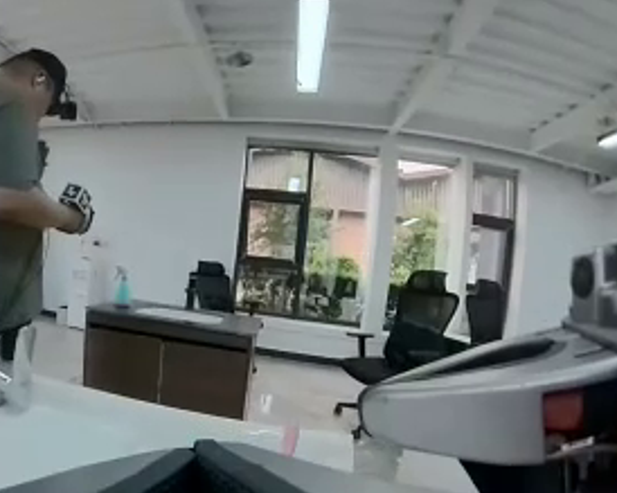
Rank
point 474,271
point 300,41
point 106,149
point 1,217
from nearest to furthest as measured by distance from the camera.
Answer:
1. point 1,217
2. point 300,41
3. point 106,149
4. point 474,271

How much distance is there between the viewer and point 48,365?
6.517 feet

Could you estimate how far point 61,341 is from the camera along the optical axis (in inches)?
100.62

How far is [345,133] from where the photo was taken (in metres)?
3.900

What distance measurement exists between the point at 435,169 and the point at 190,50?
298.5cm

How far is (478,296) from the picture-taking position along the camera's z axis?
2.905 metres

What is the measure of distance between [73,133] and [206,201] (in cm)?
196.0

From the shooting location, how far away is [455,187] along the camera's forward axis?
4048 mm

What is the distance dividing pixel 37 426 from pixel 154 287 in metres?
3.496

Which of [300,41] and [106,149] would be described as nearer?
[300,41]

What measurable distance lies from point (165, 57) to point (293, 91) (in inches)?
50.25

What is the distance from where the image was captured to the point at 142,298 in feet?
11.416

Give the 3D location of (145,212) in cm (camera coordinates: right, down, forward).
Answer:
(-181.4, -42.3, 355.0)

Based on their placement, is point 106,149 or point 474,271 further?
point 474,271

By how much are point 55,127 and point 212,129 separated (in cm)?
207.8

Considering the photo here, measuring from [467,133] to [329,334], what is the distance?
2610 millimetres

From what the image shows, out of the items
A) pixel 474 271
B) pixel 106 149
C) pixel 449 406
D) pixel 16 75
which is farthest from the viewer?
pixel 474 271

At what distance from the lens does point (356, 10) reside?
7.068ft

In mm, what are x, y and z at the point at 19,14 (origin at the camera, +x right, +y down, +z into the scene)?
(-1941, -1852, 1680)

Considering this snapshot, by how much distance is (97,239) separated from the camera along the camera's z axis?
11.185 feet

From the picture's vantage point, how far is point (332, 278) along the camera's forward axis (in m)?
3.960

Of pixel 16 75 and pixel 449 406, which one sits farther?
pixel 16 75

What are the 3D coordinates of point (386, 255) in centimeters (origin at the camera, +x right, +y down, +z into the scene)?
(84.8, 9.2, 387.2)
